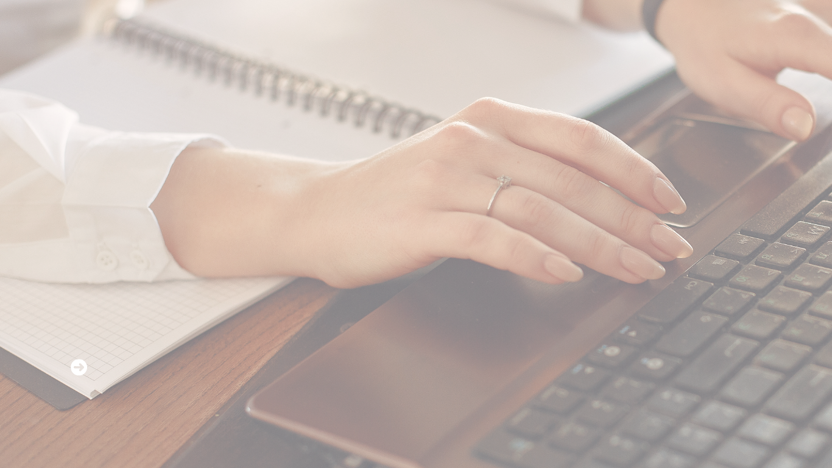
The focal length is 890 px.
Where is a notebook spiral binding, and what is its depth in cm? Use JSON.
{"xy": [271, 81], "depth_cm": 46.5}
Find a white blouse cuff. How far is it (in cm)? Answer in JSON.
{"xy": [122, 206], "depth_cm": 33.6}
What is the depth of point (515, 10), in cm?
53.8
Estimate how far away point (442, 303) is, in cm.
29.5
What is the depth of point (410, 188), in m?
0.308
